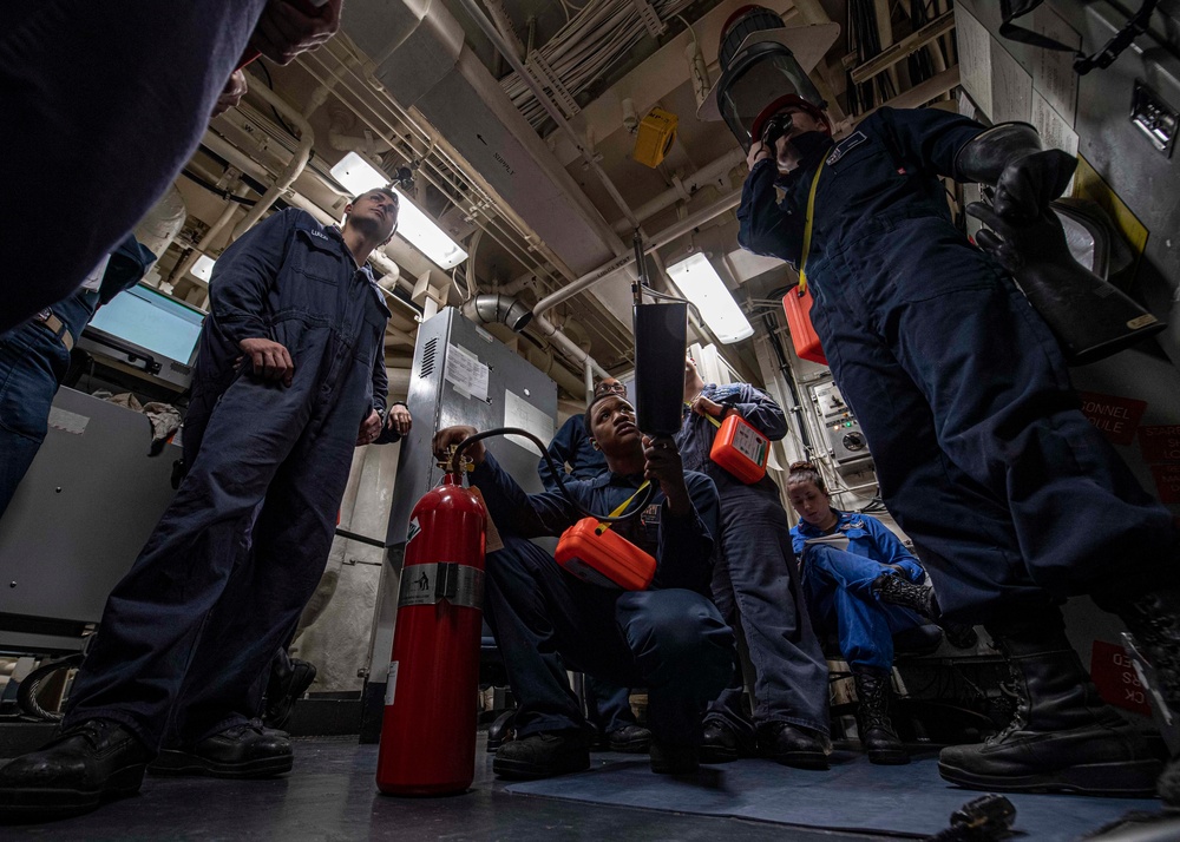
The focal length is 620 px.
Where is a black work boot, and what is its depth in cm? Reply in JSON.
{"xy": [1054, 728], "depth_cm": 95.6}
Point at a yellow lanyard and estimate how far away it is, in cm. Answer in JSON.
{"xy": [808, 229], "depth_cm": 149.8}
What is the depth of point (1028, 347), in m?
1.05
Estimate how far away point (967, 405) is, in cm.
105.4
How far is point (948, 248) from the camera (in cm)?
120.3
